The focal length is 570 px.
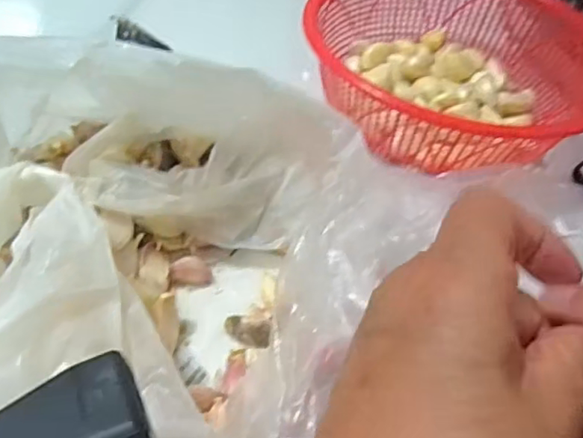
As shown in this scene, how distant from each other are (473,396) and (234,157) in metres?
0.16

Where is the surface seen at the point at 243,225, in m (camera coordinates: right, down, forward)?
(-0.025, 0.003, 0.270)

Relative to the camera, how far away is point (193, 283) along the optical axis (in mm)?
260

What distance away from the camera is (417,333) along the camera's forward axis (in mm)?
145

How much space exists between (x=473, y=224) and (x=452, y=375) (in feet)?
0.18

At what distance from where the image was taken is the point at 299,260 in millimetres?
235

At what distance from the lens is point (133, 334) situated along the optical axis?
0.652ft

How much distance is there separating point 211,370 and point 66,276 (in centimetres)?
8.0

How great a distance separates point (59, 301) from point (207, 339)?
80 mm

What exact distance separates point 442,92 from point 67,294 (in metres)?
0.27

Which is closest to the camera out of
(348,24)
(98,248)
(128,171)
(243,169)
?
(98,248)

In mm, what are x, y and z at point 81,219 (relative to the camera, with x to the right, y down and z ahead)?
(-79, 0, 203)

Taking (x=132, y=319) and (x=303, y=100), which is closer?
(x=132, y=319)

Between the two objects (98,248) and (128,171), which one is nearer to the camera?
(98,248)

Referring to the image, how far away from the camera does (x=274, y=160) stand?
272mm

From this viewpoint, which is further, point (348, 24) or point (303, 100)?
point (348, 24)

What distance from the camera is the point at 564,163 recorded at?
35.6 centimetres

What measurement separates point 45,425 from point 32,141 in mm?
195

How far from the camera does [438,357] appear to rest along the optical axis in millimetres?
139

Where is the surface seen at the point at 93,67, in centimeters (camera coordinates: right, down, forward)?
(-7.8, -5.9, 21.1)

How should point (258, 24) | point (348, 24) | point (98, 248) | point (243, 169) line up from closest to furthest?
point (98, 248), point (243, 169), point (348, 24), point (258, 24)

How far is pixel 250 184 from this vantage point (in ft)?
0.88

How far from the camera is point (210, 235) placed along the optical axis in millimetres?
265
